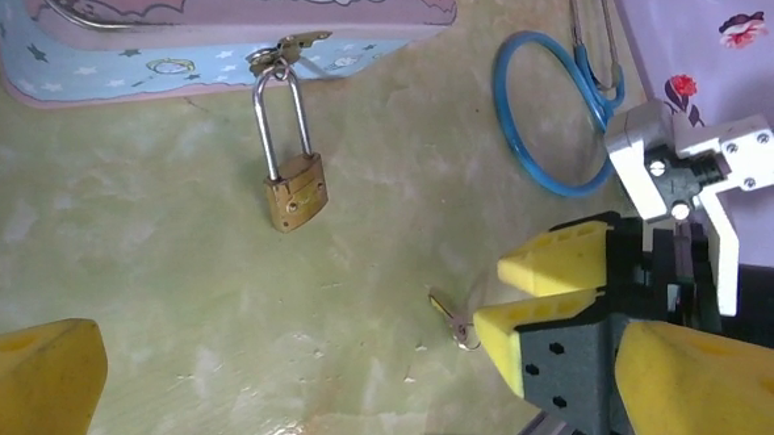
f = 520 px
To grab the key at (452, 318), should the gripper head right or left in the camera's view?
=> right
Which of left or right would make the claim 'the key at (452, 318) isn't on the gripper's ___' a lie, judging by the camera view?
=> right
